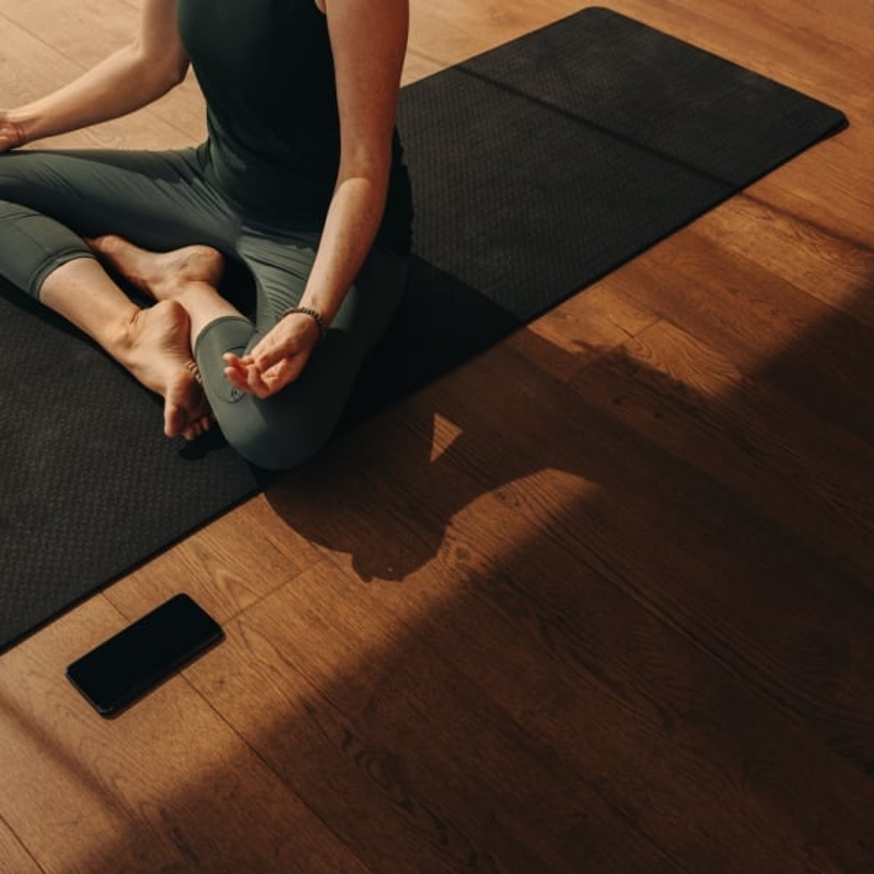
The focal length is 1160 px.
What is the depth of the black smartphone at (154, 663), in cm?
163.2
